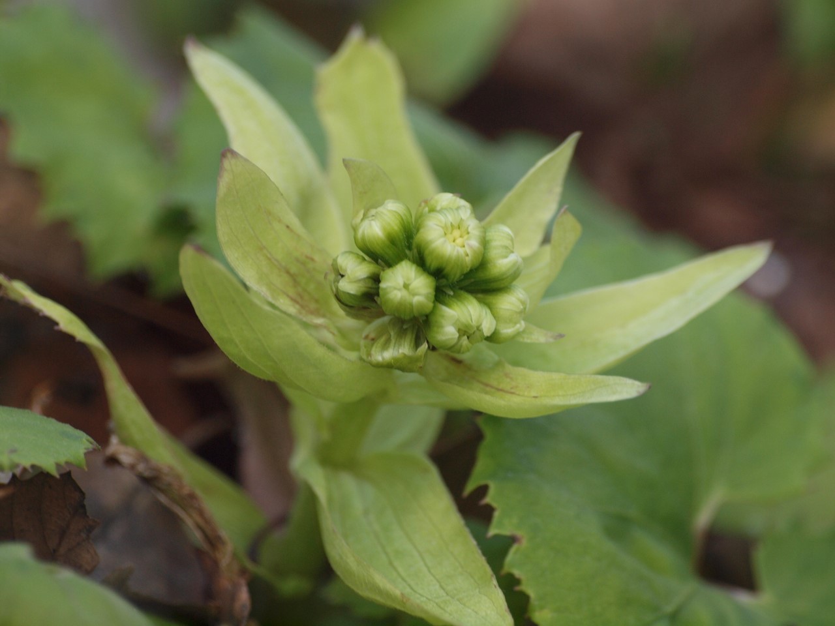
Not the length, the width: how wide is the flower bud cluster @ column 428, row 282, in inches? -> 1.0 in.
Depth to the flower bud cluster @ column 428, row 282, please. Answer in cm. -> 16.2 cm.
